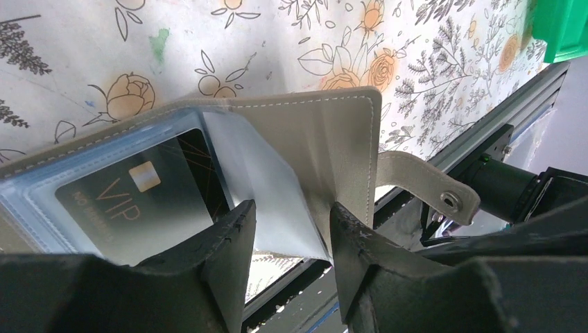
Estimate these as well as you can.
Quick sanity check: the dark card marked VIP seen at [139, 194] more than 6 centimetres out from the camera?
Yes
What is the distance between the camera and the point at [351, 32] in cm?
16.9 centimetres
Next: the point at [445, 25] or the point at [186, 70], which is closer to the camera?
The point at [186, 70]
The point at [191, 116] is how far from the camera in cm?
12.6 centimetres
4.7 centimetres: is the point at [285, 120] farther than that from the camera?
Yes
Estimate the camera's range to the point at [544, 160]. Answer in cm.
59.3 centimetres
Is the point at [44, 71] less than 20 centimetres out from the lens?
Yes
